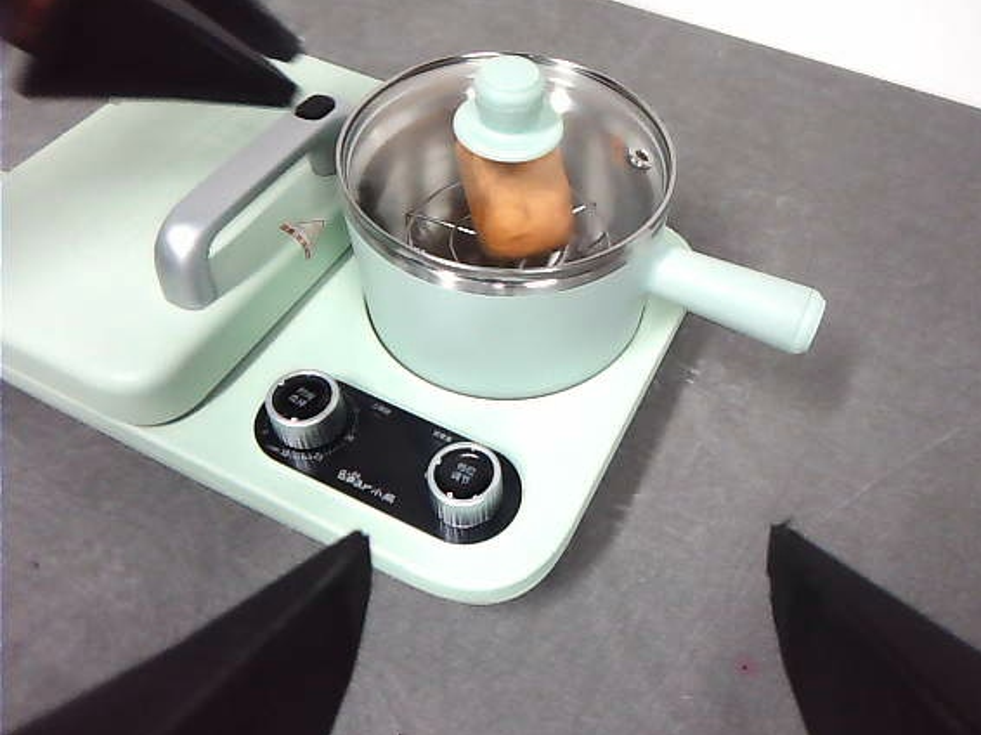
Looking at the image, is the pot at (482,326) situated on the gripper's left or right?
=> left
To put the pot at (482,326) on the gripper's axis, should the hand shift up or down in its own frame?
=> down
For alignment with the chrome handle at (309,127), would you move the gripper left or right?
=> left
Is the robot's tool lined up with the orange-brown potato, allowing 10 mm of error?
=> nope
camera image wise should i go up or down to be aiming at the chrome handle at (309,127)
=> up
